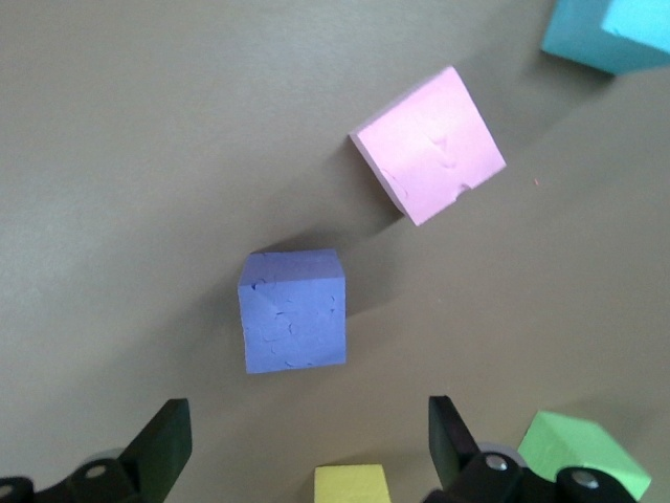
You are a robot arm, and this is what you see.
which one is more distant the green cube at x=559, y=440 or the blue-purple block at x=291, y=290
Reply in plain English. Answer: For the green cube at x=559, y=440 versus the blue-purple block at x=291, y=290, the deeper object is the green cube.
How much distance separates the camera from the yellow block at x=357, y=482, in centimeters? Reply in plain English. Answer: Measured from the camera, the yellow block at x=357, y=482 is 33.3 centimeters away.
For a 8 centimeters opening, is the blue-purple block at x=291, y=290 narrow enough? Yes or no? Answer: yes
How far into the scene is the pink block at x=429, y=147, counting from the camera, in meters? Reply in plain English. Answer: The camera sees the pink block at x=429, y=147 at a depth of 0.214 meters.
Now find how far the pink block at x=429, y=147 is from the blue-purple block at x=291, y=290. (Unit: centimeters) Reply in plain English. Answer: distance from the blue-purple block at x=291, y=290 to the pink block at x=429, y=147 is roughly 11.0 centimeters
